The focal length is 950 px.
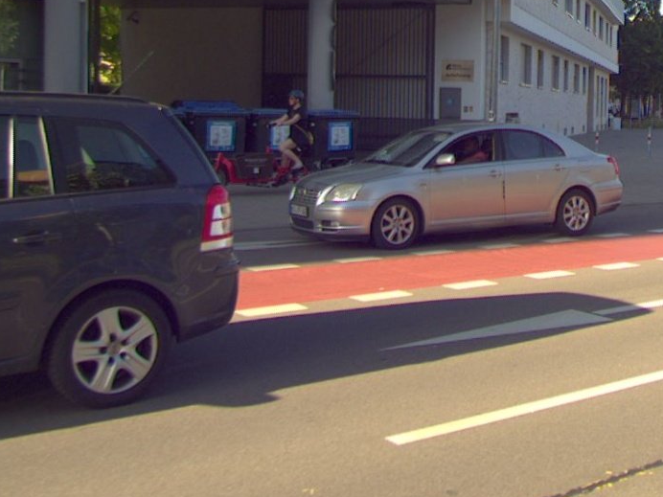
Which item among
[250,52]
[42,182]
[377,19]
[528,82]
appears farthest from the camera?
[528,82]

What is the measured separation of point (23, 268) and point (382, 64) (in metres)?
23.7

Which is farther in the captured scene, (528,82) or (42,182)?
(528,82)

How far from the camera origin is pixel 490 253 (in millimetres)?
10569

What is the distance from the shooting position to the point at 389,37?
27719 mm

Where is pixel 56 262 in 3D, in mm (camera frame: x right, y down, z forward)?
(-1348, 50, 5126)

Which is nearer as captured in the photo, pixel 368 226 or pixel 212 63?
pixel 368 226

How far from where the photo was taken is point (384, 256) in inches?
412

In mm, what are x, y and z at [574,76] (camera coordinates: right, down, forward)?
(11661, -7858, 44223)

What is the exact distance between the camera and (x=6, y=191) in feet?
18.1

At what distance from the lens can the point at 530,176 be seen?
39.1ft

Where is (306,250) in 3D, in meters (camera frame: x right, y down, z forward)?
(-0.25, 0.02, 10.99)

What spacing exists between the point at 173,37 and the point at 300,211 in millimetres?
20743

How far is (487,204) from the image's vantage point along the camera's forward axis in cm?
1172

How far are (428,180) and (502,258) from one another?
154 cm

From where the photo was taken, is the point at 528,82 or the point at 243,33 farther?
the point at 528,82

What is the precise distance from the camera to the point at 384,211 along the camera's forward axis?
36.7 ft

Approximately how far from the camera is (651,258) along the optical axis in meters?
10.0

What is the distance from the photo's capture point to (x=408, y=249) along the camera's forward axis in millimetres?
11092

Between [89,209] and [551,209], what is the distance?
8051 millimetres

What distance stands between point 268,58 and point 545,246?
65.0 ft

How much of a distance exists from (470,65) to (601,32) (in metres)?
26.6

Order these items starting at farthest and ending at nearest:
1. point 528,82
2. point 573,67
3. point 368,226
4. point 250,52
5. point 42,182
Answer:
point 573,67 → point 528,82 → point 250,52 → point 368,226 → point 42,182
